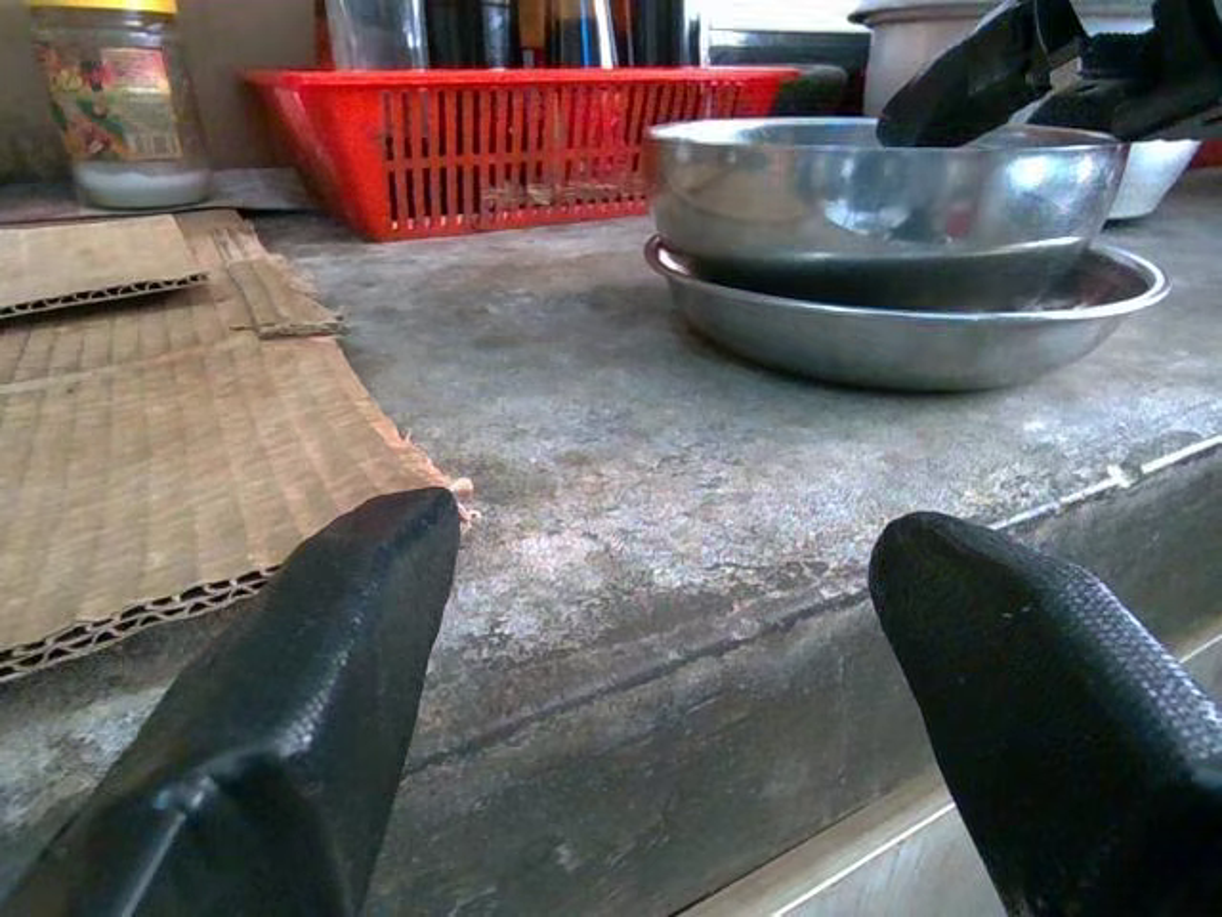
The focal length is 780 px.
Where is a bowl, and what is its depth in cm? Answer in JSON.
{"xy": [778, 205], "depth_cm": 21.5}
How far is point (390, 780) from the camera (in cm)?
7.6
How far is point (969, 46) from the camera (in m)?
0.236
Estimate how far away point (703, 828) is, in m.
0.155
